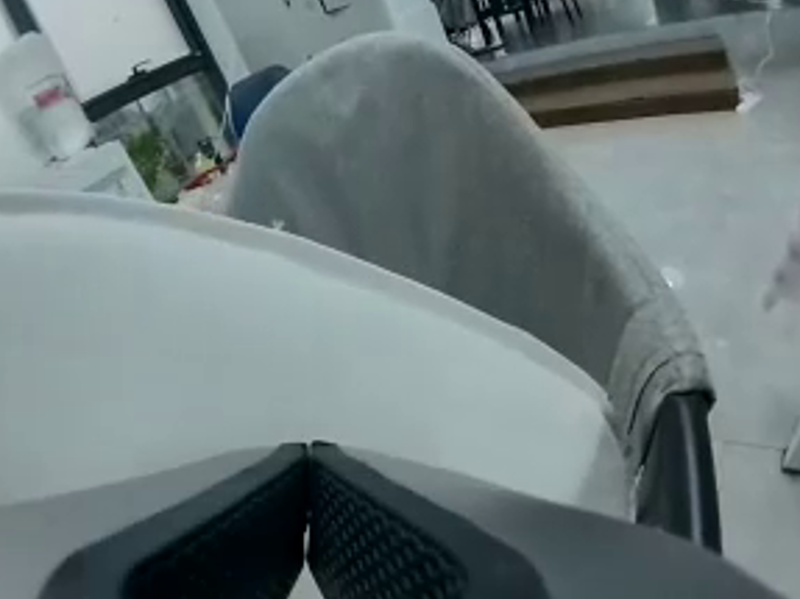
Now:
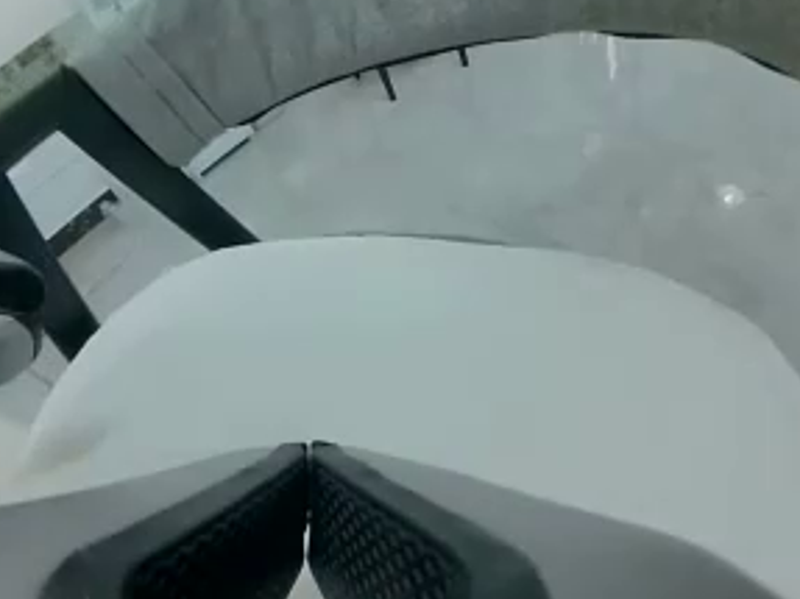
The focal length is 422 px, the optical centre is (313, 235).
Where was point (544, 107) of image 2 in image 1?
hidden
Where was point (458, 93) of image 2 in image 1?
hidden
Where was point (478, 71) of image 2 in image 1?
hidden
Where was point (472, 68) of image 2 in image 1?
hidden
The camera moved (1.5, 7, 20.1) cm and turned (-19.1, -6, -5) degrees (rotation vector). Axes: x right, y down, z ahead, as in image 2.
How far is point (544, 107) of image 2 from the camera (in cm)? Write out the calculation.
Same point in image 1: hidden, so can't triangulate
Depth ≈ 106.9 cm
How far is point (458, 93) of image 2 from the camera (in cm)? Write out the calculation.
Same point in image 1: hidden, so can't triangulate
Depth ≈ 128.5 cm
